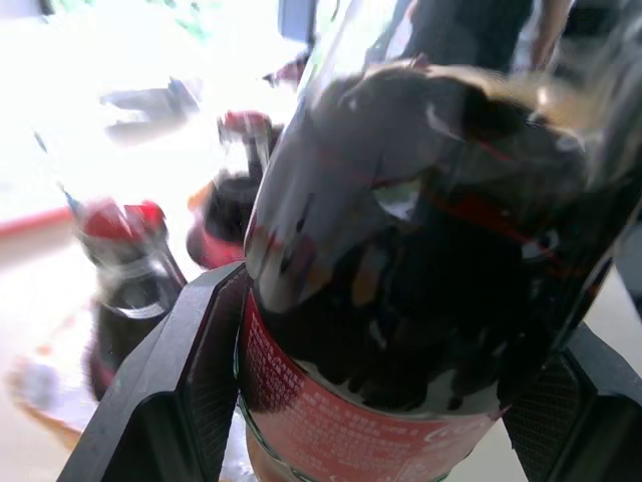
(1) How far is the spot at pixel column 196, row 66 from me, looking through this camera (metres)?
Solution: 0.56m
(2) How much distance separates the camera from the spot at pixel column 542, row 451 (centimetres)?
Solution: 7cm
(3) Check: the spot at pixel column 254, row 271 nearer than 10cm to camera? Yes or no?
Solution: yes
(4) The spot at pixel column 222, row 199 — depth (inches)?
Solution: 9in
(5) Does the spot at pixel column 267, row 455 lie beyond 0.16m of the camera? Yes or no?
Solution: no
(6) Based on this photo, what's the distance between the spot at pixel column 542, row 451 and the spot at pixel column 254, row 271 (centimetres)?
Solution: 6cm
